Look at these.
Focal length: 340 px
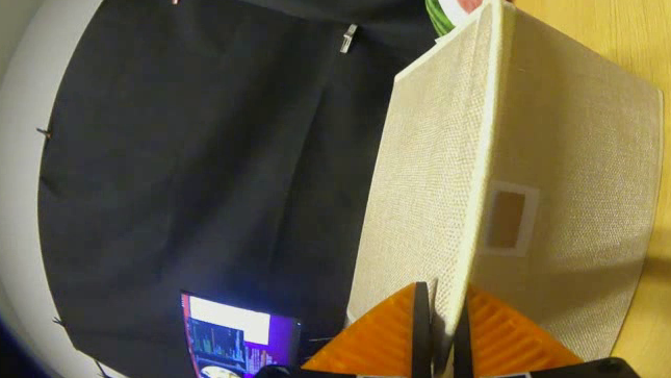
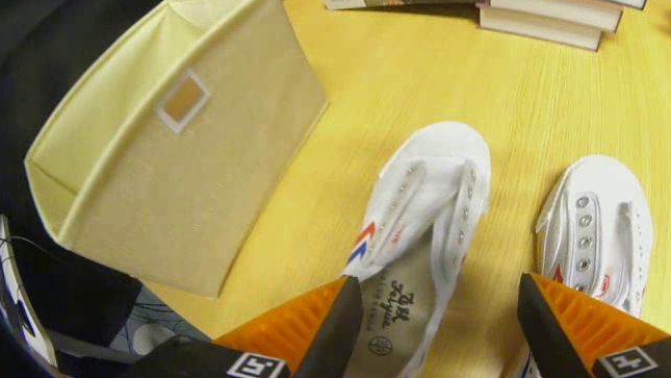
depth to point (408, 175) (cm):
24.5
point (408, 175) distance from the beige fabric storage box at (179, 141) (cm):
17.1
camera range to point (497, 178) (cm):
26.6
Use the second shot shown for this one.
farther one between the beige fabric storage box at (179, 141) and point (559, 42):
point (559, 42)
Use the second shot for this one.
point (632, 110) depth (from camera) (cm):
23.8
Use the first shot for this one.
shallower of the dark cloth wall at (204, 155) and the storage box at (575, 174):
storage box
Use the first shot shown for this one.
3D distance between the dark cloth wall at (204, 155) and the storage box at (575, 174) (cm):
107.6
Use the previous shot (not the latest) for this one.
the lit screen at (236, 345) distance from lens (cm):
91.3
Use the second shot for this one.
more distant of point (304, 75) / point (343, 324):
point (304, 75)
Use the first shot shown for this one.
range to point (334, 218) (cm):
107.4
